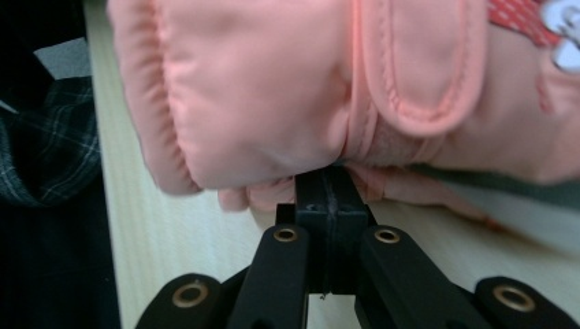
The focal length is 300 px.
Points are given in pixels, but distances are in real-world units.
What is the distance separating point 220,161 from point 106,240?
23.6 cm

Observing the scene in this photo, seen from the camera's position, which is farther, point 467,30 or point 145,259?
point 145,259

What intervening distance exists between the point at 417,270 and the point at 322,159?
0.038 metres

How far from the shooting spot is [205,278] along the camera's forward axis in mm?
61

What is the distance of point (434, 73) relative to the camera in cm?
6.9

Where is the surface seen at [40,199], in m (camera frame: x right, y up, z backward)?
(-0.216, -0.030, -0.256)

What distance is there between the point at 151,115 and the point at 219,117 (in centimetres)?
1.8

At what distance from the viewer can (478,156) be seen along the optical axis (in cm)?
9.0

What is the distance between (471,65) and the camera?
0.073 m

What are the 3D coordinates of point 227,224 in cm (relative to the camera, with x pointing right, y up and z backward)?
(-2.7, -2.6, -13.3)

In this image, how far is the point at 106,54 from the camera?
0.686ft

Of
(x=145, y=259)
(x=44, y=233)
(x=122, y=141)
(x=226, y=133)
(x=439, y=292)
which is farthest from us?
(x=44, y=233)

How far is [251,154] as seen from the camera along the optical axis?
7.9 centimetres

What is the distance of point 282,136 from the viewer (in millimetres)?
77

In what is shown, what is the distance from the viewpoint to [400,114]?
0.235 feet

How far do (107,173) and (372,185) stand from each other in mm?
144

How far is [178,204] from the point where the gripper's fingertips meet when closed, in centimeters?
7.4

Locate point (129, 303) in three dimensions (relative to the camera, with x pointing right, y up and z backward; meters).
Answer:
(-0.073, -0.063, -0.134)

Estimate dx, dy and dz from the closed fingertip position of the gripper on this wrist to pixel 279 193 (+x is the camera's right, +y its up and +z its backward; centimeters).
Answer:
(-1.3, -0.3, -0.2)

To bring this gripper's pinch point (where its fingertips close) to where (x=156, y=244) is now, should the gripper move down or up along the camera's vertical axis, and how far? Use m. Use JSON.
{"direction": "down", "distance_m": 0.030}

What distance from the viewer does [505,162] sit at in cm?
8.8

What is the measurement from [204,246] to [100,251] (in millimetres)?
175

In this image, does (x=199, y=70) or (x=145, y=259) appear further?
(x=145, y=259)

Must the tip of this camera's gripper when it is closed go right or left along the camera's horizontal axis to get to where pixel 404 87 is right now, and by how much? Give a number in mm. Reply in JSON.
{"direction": "right", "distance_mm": 18}

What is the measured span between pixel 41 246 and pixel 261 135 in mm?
284

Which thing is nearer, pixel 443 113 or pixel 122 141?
pixel 443 113

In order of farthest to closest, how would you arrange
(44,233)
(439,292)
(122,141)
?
(44,233) → (122,141) → (439,292)
